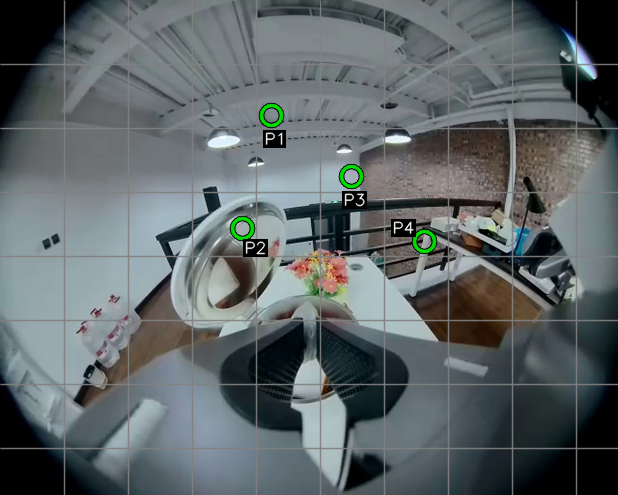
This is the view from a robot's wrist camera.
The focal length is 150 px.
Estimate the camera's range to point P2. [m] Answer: around 0.10 metres
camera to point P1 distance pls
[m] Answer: around 2.98 metres
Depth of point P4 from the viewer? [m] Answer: around 1.11 metres
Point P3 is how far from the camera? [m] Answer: around 5.84 metres
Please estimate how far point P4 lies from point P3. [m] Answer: around 5.64 metres
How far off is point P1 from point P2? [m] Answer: around 4.54 metres
